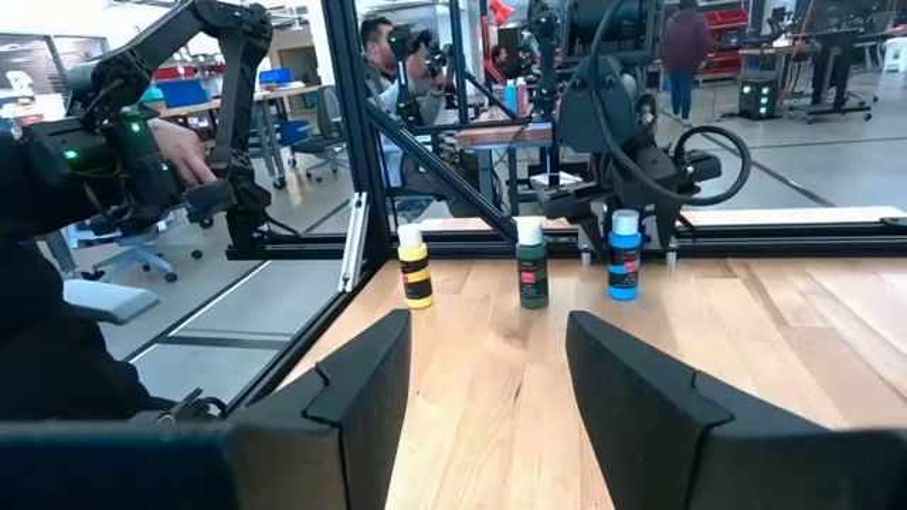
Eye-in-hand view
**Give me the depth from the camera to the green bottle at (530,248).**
0.503 metres

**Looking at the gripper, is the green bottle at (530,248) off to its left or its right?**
right

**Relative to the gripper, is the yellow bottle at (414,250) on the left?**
yes

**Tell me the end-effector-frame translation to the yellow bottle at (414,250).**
left 0.054 metres, down 0.130 metres, forward 0.404 metres

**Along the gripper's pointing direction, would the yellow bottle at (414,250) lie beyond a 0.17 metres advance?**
yes

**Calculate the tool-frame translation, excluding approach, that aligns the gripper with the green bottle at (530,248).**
right 0.075 metres, down 0.118 metres

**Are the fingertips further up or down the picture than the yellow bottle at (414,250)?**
down

